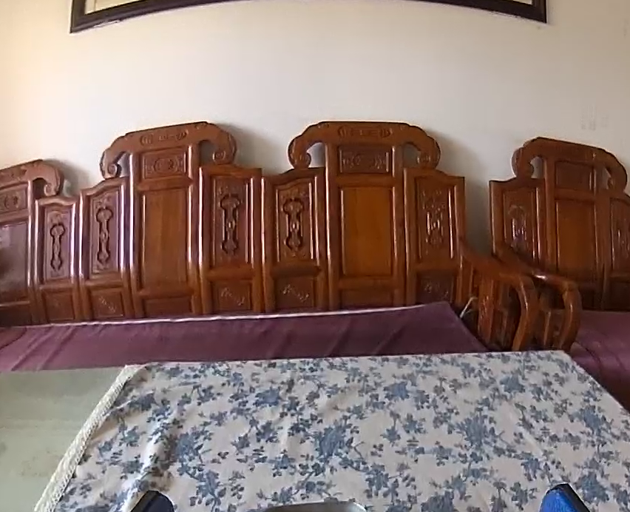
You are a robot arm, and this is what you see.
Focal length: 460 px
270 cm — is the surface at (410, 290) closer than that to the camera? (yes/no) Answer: yes
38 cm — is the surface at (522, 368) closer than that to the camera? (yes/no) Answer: no
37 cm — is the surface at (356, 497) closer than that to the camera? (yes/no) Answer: no
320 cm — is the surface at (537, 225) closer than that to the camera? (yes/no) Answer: yes
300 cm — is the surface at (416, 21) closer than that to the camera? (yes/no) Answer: yes
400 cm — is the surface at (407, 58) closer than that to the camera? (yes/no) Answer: yes
